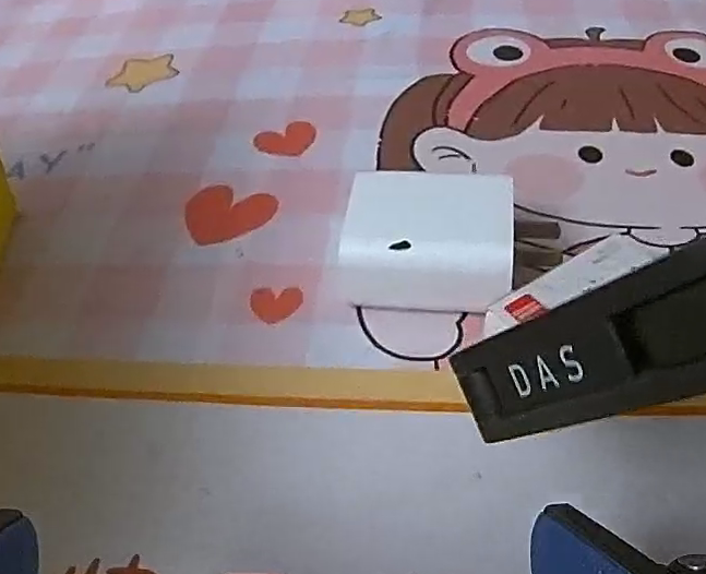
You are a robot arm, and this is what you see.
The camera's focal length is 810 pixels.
Of the two, the charger at (426, 241) and the spot at (117, 123), the one nearest the camera is the charger at (426, 241).
Of the two, the spot at (56, 78) and the spot at (439, 141), the one nearest the camera is the spot at (439, 141).
Of the two, the spot at (360, 380) and the spot at (644, 475), the one nearest the camera is the spot at (644, 475).
The actual distance between the charger at (426, 241) and the spot at (533, 497) is close to 7.8 centimeters.
